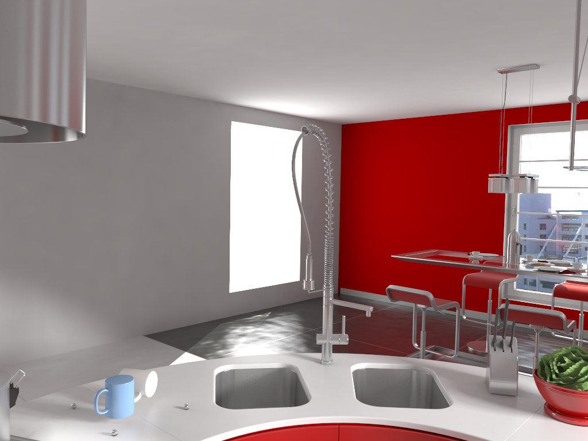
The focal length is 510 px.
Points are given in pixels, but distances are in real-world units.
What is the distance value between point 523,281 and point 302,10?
465 centimetres

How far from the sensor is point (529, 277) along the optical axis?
612 centimetres

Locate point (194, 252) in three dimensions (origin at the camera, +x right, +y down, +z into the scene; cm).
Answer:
(-114, 37, 587)

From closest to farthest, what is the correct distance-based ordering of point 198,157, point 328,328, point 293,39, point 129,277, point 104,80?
point 328,328 < point 293,39 < point 104,80 < point 129,277 < point 198,157

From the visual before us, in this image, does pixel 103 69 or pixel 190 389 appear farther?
pixel 103 69

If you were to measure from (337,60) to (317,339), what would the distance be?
2705 mm

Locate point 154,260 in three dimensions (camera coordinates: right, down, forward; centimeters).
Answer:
(-150, 43, 548)

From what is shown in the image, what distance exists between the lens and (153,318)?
18.1 feet

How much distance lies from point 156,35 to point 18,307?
8.88ft

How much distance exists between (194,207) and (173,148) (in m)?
0.71

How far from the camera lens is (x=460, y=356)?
4.91 meters

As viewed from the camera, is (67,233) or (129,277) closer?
(67,233)

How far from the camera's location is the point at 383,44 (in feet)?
11.8

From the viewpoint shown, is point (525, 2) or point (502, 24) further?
point (502, 24)

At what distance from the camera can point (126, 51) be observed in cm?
388

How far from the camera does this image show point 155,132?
5406 mm

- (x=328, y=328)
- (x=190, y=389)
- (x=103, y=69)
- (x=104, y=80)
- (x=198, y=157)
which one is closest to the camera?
(x=190, y=389)

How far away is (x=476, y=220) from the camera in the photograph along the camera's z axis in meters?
6.41

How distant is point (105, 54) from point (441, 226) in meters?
4.60

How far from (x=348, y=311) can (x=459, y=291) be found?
145cm

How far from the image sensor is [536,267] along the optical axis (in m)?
3.85

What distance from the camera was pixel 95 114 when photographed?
16.1 feet

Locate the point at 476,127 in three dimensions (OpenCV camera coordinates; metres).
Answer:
(2.29, -1.17, 6.37)
